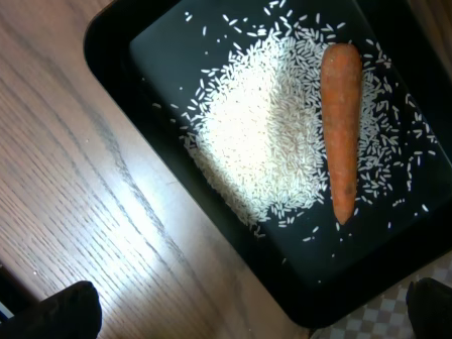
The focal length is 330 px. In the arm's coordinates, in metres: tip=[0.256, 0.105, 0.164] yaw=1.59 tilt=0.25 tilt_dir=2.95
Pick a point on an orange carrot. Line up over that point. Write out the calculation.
Orange carrot: at (342, 62)
Spot straight below the gripper: (239, 179)
Gap right in the image ~ 0.068 m
Gap up in the image ~ 0.086 m
Image right, in the arm's axes = (cos(yaw), sin(yaw)) = (cos(1.59), sin(1.59)) = (-0.019, 1.000)
Image up, in the arm's axes = (-sin(yaw), cos(yaw)) = (-1.000, -0.019)
Move = gap right * image right + gap up * image up = 0.068 * (-0.019, 1.000) + 0.086 * (-1.000, -0.019) = (-0.087, 0.066) m
Goal = tip + move = (0.256, 0.105) + (-0.087, 0.066) = (0.169, 0.171) m
Distance to move = sqrt((-0.087)**2 + 0.066**2) = 0.109 m
Lined up already (within 0.02 m)? 0.109 >= 0.02, so no
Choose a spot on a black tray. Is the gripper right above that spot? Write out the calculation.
Black tray: at (333, 272)
Spot straight below the gripper: (239, 179)
Gap right in the image ~ 0.081 m
Gap up in the image ~ -0.083 m
Image right, in the arm's axes = (cos(yaw), sin(yaw)) = (cos(1.59), sin(1.59)) = (-0.019, 1.000)
Image up, in the arm's axes = (-sin(yaw), cos(yaw)) = (-1.000, -0.019)
Move = gap right * image right + gap up * image up = 0.081 * (-0.019, 1.000) + (-0.083) * (-1.000, -0.019) = (0.081, 0.083) m
Goal = tip + move = (0.256, 0.105) + (0.081, 0.083) = (0.337, 0.188) m
Distance to move = sqrt(0.081**2 + 0.083**2) = 0.116 m
Lined up (within 0.02 m)? 0.116 >= 0.02, so no
